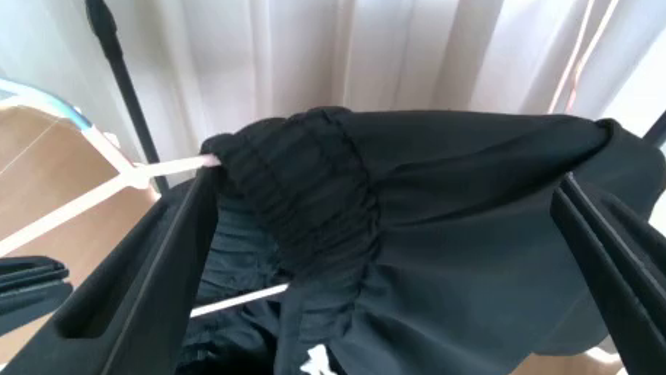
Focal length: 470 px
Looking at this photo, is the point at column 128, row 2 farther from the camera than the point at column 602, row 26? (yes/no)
Yes.
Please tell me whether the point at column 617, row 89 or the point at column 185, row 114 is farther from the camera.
The point at column 185, row 114.
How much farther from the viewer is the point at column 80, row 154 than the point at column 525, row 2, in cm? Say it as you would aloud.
One hundred two centimetres.
